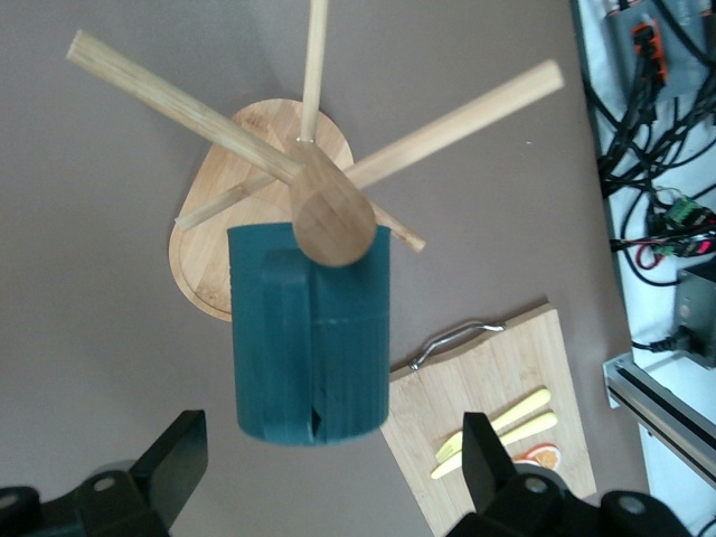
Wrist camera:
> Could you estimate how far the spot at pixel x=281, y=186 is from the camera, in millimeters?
roughly 392mm
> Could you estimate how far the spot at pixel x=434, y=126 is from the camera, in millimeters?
roughly 146mm
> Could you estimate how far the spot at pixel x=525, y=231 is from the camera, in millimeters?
roughly 465mm
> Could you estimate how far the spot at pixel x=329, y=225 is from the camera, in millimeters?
roughly 123mm
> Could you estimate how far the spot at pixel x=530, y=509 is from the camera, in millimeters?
roughly 96mm
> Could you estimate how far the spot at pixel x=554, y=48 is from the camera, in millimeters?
roughly 402mm
